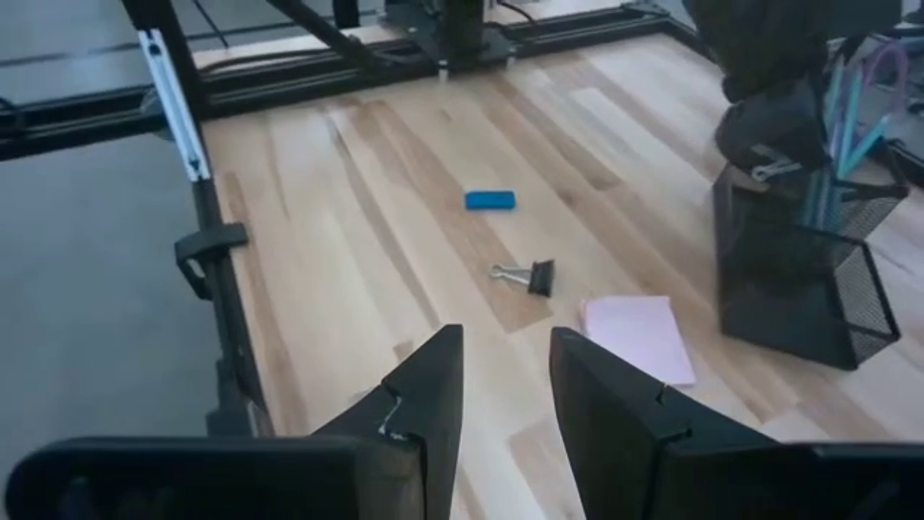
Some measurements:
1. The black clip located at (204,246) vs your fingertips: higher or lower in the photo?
higher
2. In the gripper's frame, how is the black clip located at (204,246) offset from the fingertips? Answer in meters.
0.242 meters left / 0.074 meters down / 0.296 meters forward
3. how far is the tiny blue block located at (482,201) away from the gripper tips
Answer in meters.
around 0.373 meters
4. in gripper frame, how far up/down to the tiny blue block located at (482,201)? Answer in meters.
0.051 meters down
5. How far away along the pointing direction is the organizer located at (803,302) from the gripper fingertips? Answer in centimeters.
around 27.4 centimeters
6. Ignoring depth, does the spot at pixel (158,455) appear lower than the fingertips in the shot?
yes
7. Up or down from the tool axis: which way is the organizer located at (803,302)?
down
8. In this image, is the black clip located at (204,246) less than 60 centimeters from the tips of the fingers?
yes
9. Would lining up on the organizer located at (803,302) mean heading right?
yes
